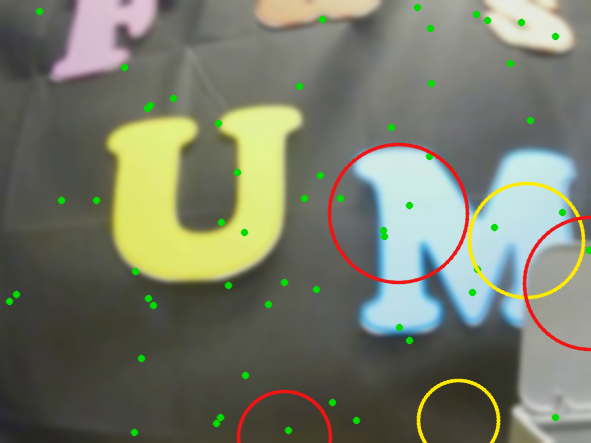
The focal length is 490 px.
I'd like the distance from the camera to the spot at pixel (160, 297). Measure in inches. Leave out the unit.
32
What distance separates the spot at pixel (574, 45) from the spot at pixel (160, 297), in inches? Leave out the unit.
43
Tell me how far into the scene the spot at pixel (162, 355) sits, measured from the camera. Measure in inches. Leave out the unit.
31
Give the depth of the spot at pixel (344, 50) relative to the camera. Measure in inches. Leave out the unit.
36
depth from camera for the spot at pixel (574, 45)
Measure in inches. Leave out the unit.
36
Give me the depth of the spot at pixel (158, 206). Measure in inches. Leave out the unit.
33
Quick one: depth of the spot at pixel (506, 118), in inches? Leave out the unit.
34
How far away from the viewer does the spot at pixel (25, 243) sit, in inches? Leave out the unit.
33
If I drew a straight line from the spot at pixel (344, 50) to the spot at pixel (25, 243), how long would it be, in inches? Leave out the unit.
30
